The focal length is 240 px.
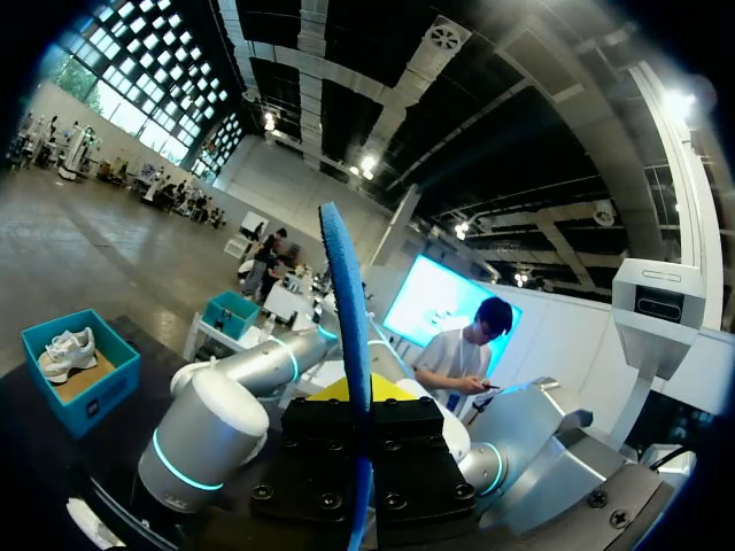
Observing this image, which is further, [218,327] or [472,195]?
[472,195]

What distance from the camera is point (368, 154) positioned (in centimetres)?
622.3

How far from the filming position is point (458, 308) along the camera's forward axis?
1.829 m

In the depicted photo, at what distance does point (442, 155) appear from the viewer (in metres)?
4.909

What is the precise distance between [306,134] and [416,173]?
374.5 centimetres

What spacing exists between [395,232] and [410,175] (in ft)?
5.654

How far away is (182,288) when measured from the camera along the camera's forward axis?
300.2cm

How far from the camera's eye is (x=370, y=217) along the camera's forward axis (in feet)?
25.608

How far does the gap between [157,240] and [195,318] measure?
4.522 meters

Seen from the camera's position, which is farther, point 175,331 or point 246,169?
point 246,169

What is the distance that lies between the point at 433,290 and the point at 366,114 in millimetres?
5107

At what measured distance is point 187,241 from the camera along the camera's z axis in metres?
4.991

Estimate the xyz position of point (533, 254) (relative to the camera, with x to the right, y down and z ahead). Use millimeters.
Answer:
(4772, -768, 5693)

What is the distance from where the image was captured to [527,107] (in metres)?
2.493

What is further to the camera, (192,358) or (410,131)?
(410,131)

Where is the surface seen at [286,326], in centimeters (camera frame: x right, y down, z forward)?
(-136.1, 78.2, 399.3)

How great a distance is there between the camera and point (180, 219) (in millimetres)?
5917

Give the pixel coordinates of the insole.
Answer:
(347, 333)
